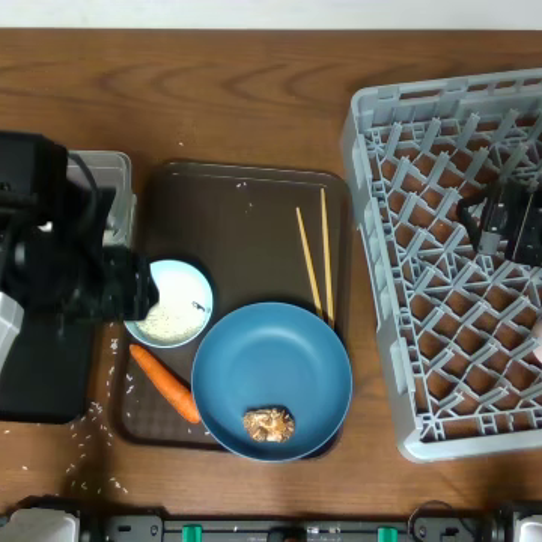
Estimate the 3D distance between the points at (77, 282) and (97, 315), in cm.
4.1
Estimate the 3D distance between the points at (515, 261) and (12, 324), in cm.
41.3
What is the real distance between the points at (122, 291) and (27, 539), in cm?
22.7
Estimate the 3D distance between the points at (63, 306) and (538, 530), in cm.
48.6
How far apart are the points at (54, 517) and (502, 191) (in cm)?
51.4
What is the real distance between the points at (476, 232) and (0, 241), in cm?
40.7
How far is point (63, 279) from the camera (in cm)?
56.1
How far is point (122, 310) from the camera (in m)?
0.601
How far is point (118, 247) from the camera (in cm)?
60.9
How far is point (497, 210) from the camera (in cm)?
59.9
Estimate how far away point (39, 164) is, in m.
0.529
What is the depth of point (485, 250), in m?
0.614
